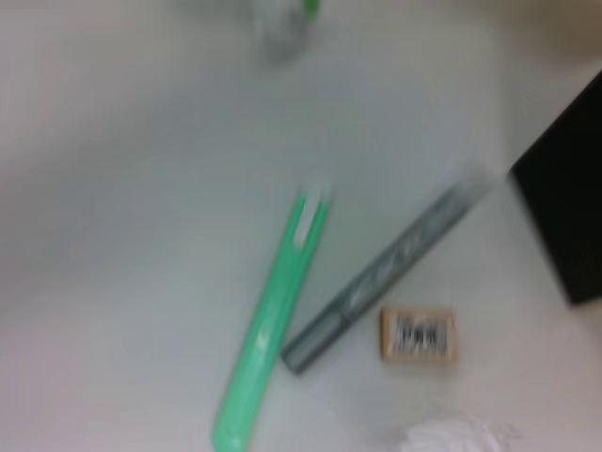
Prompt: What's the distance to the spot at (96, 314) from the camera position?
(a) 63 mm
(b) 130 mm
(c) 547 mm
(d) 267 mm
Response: d

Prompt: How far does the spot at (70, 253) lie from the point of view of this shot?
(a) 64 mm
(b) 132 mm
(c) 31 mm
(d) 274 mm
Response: d

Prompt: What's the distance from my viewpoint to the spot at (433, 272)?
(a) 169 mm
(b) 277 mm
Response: b

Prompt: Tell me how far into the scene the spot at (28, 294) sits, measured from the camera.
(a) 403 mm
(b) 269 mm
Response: b

